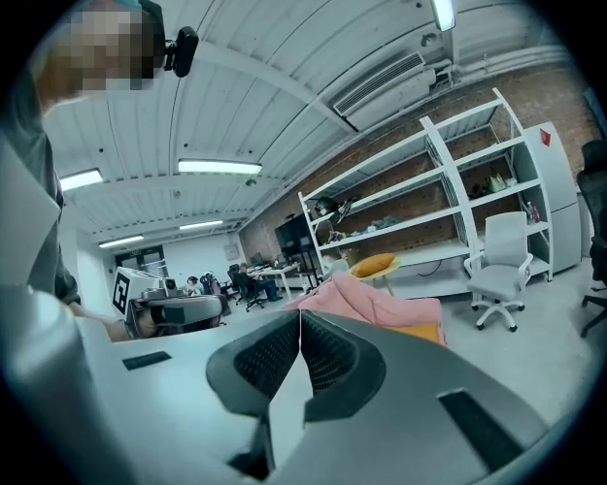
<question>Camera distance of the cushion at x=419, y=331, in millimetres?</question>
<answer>about 604 millimetres</answer>
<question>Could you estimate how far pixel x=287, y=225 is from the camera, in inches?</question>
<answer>about 120.9 inches</answer>
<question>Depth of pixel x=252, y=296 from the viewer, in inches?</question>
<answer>about 130.8 inches</answer>
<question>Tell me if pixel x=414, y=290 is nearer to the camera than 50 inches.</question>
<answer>no</answer>
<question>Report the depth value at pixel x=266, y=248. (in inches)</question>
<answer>about 185.8 inches</answer>
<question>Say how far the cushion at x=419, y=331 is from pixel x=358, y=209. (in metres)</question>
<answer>about 1.999 metres</answer>
